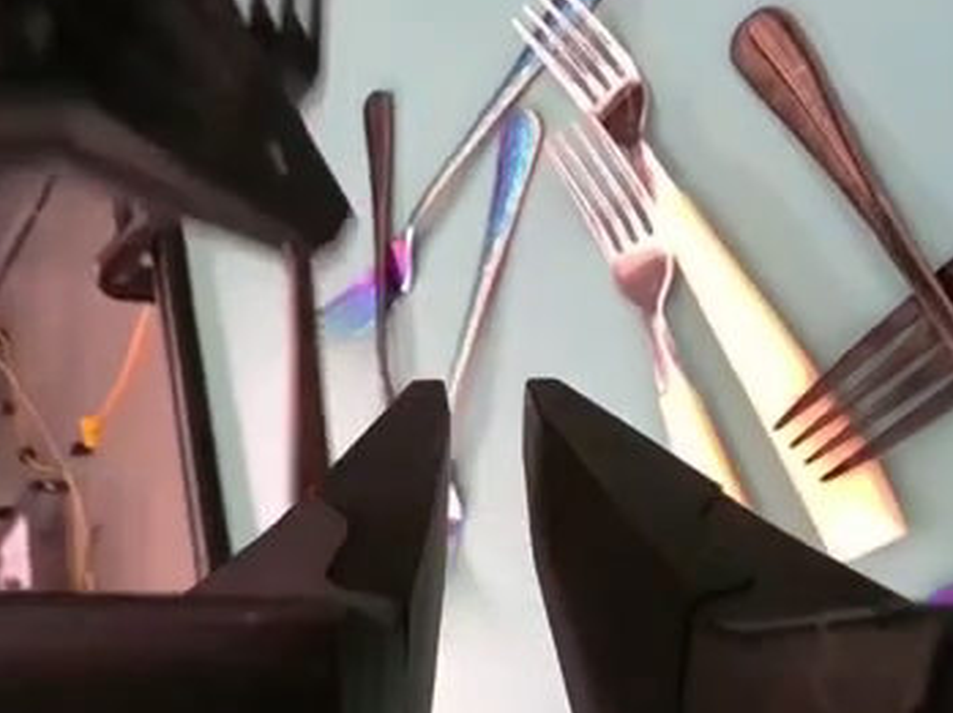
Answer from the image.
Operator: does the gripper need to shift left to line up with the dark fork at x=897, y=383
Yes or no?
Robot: no
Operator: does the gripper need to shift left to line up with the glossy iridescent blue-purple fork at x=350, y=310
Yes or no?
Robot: yes
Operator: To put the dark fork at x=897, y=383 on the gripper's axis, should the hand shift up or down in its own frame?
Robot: Move the gripper down.
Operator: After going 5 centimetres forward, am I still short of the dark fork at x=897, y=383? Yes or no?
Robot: yes
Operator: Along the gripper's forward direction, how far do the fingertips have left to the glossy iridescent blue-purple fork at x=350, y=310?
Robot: Close to 26.6 centimetres.
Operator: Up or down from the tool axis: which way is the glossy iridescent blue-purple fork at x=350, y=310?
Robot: You'd move down.
